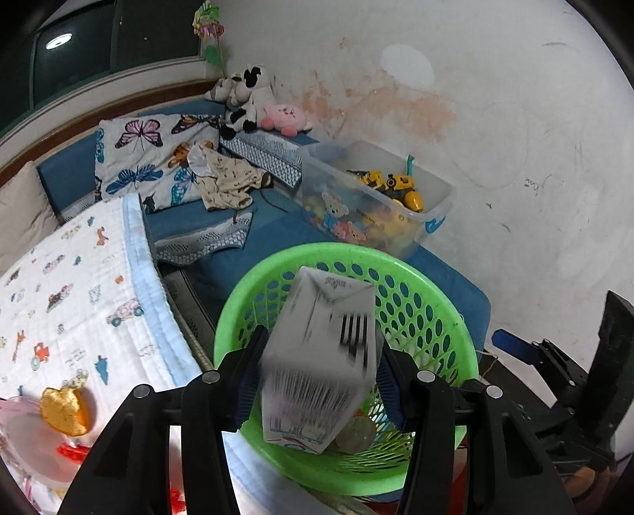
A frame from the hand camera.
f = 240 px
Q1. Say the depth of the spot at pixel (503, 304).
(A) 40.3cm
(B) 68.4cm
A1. B

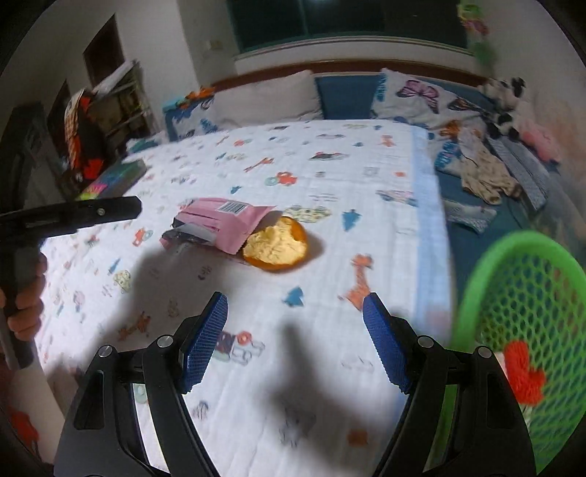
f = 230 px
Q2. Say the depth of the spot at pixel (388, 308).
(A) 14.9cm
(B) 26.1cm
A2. A

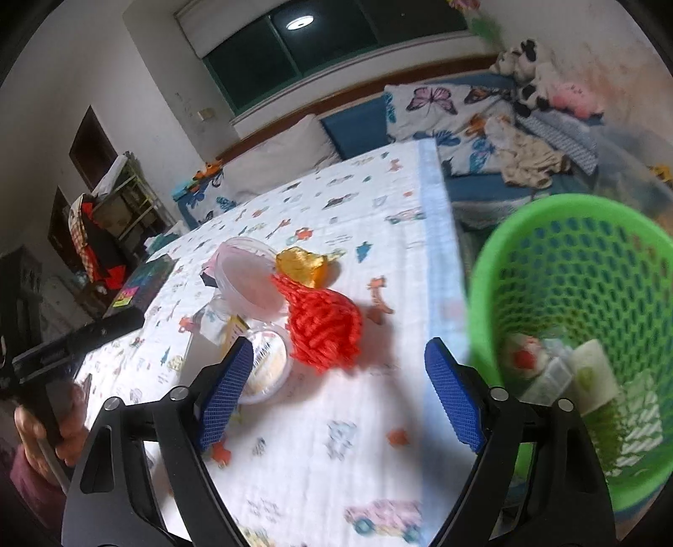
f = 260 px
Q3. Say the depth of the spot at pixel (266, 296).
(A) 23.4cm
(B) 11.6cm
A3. A

